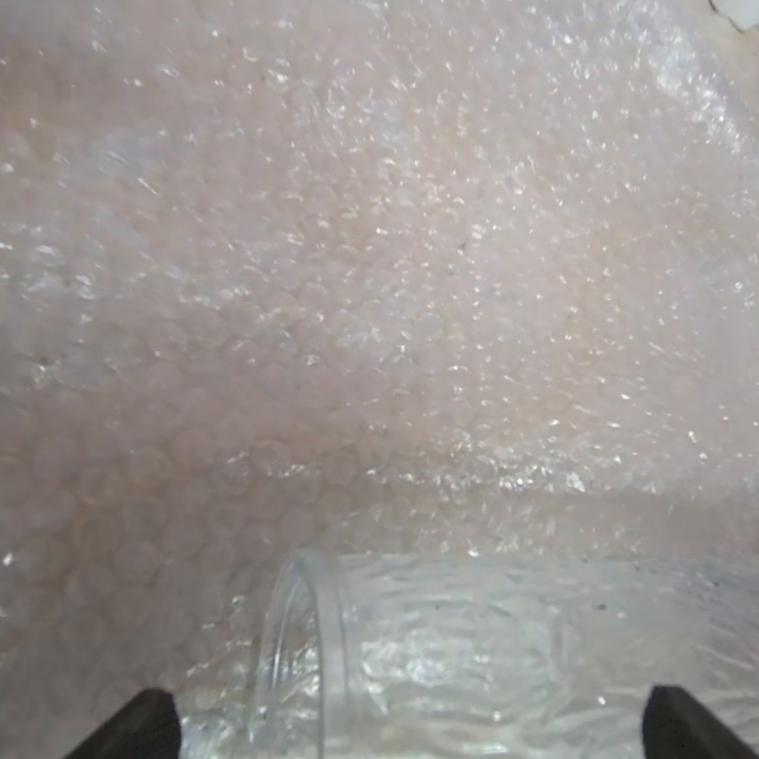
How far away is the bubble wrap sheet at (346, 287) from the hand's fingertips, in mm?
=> Distance is 116 millimetres.
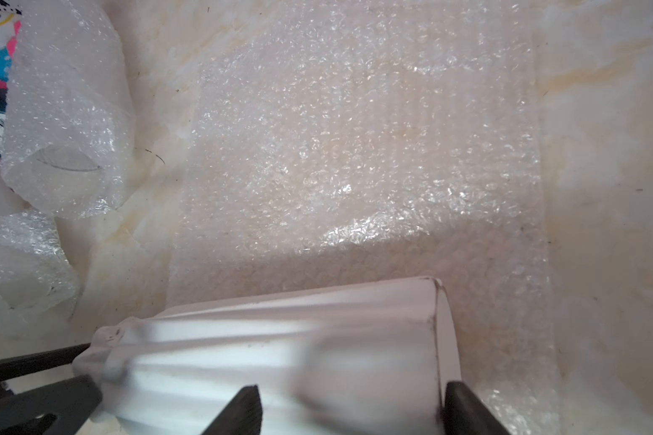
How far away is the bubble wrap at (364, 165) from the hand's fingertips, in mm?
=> Distance is 159 millimetres.
